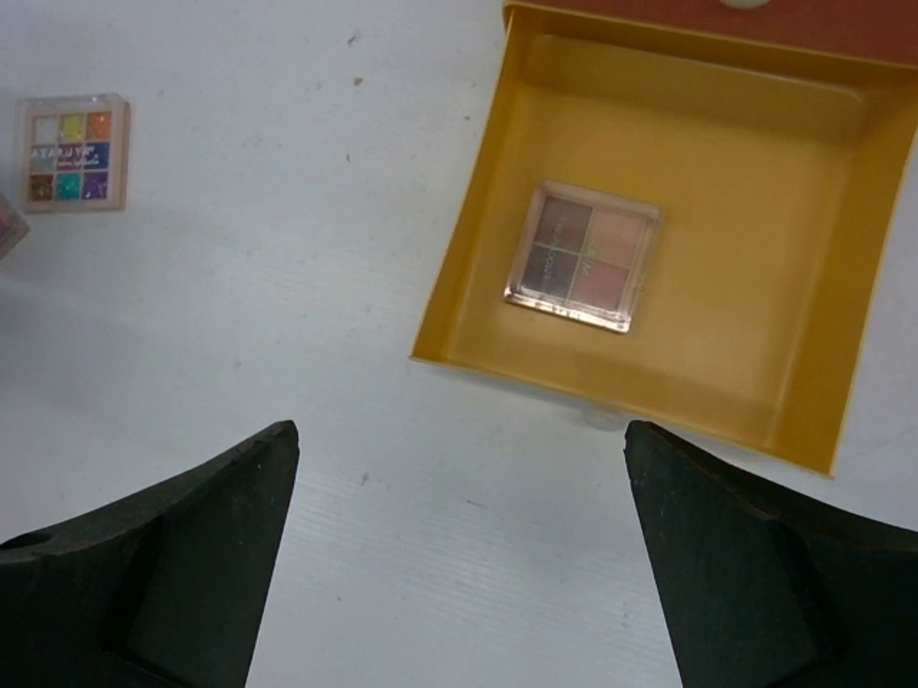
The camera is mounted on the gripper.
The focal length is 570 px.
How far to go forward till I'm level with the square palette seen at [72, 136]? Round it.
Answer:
0.25 m
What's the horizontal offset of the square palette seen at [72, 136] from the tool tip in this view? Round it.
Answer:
Left 0.24 m
